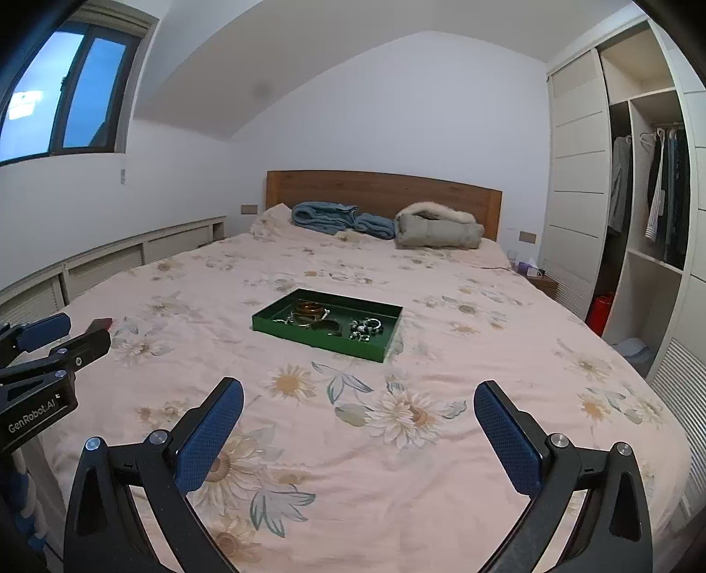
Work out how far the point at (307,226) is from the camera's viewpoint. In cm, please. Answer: Somewhere near 169.9 centimeters.
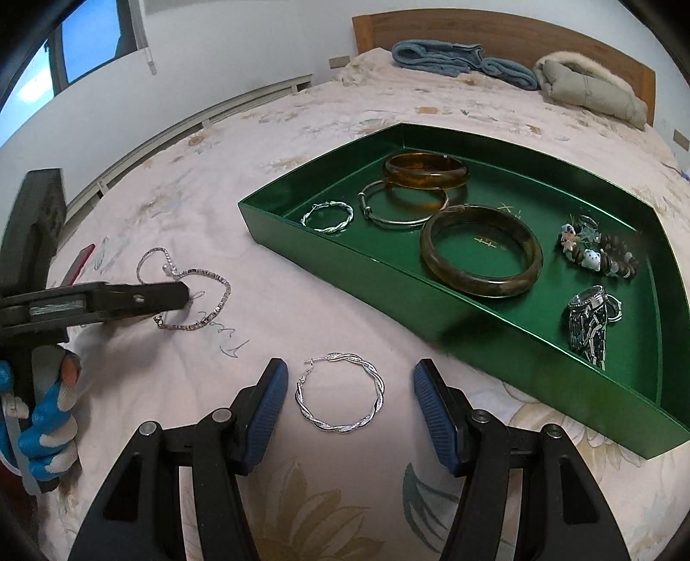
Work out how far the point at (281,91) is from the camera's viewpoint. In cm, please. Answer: Somewhere near 136.8 centimeters.
